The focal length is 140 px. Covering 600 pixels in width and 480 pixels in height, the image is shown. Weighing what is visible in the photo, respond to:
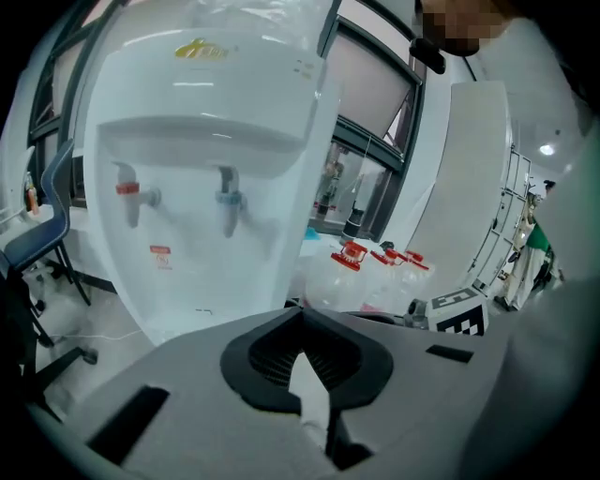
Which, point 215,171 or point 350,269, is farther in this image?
point 350,269

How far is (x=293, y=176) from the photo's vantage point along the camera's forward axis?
15.1cm

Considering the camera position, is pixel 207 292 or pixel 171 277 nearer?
pixel 171 277

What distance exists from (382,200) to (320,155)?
3.982 feet

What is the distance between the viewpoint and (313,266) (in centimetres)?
58.6

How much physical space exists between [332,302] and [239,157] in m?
0.549

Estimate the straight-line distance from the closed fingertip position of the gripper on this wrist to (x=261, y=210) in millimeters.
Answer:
127

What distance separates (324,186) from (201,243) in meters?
1.034

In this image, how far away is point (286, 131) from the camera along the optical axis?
0.117 m

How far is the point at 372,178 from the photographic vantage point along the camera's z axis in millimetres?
1081

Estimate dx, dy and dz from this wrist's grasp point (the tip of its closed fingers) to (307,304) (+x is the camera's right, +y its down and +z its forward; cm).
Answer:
(2.3, 23.7, 47.5)

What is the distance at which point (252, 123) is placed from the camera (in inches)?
4.09

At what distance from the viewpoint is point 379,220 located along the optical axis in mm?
1140

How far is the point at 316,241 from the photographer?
85.8cm

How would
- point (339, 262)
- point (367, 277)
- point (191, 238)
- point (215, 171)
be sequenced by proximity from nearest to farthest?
point (215, 171) → point (191, 238) → point (339, 262) → point (367, 277)

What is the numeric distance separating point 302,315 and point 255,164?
152 millimetres

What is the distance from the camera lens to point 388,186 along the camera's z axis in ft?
3.436

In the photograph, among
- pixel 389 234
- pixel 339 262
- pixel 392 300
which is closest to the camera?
pixel 339 262

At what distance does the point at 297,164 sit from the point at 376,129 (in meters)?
1.201

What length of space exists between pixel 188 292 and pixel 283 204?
22.2 centimetres

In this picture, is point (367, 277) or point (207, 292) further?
point (367, 277)

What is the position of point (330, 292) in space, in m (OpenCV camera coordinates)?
(0.119, 0.212, 0.526)

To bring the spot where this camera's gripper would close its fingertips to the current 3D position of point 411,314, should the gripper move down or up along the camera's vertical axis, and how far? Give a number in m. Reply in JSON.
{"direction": "down", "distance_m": 0.046}

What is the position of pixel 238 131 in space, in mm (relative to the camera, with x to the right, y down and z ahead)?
(-57, -98, 107)

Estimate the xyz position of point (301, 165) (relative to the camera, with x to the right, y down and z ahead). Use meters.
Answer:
(0.002, -0.078, 0.143)

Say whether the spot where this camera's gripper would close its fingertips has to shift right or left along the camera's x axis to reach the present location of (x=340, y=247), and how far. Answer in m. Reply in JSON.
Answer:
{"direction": "right", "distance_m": 0.248}

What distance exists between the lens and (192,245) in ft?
0.559
